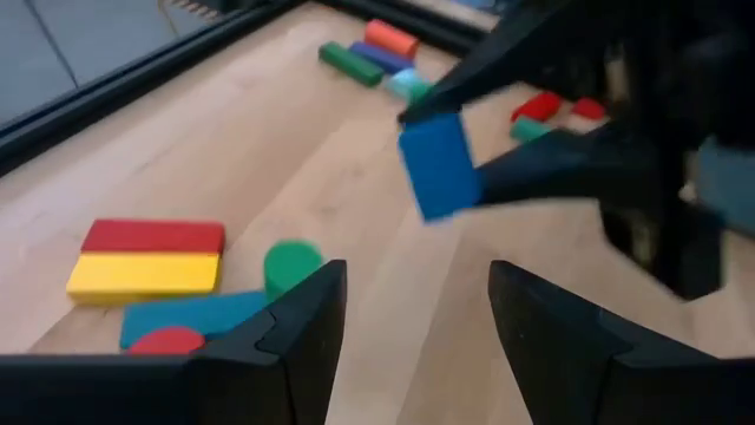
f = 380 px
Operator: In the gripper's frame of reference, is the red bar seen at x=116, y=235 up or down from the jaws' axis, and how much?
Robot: In the tool frame, the vertical correction needed to align with the red bar seen at x=116, y=235 is 3.3 centimetres down.
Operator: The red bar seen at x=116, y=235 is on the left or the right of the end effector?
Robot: From the hand's current position, the red bar seen at x=116, y=235 is to the left.
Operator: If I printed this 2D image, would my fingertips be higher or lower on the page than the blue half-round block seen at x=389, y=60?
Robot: In the 2D image, the fingertips appear lower than the blue half-round block seen at x=389, y=60.
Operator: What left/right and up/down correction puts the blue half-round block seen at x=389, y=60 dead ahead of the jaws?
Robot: In the plane perpendicular to the gripper's axis, the tool must move to align with the blue half-round block seen at x=389, y=60 by 0.1 centimetres left and 7.3 centimetres up.
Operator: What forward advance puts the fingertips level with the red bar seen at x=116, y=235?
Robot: The gripper's remaining advance to be level with the red bar seen at x=116, y=235 is 11.2 centimetres.
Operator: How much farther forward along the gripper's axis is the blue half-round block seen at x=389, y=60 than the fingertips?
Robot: Along the tool axis, the blue half-round block seen at x=389, y=60 sits beyond the tool tip by 36.1 centimetres.
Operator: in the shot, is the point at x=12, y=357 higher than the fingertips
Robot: No.
